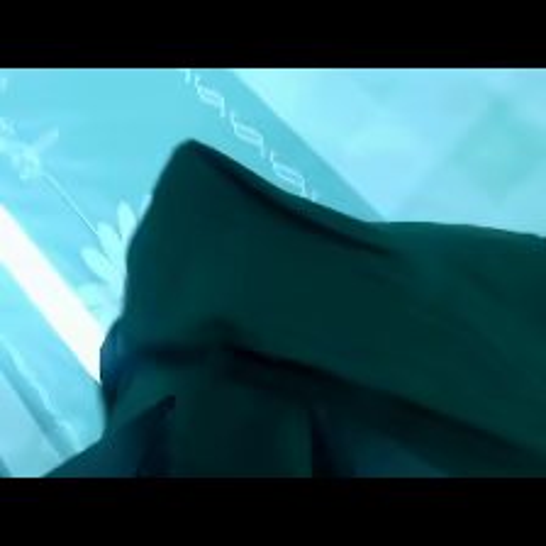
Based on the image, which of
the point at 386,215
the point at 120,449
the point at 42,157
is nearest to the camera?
the point at 120,449

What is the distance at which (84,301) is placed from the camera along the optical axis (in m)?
0.393

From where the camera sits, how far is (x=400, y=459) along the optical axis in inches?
5.51

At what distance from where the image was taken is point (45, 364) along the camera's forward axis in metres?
0.412

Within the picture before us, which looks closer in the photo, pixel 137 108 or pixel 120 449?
pixel 120 449

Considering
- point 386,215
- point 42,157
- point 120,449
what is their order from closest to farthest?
point 120,449
point 386,215
point 42,157

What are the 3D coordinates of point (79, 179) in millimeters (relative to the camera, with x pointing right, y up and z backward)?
(-110, 87, -390)

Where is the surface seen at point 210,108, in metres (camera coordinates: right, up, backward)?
(-0.016, 0.117, -0.335)

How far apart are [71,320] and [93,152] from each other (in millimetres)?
118

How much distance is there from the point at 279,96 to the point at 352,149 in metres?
0.055

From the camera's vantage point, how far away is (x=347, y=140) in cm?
29.8

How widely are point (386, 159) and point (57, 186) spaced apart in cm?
23.4

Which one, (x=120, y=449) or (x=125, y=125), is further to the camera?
(x=125, y=125)

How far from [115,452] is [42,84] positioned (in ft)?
1.118

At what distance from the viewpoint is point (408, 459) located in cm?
14.0

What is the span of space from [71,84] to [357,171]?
0.216 metres

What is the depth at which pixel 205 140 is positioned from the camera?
0.339 m

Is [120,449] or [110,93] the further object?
[110,93]

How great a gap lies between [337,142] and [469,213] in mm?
78

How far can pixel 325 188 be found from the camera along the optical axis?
0.305 metres

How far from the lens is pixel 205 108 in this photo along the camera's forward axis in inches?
13.26

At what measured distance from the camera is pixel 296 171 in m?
0.313

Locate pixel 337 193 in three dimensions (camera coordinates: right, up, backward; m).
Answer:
(0.054, 0.059, -0.302)
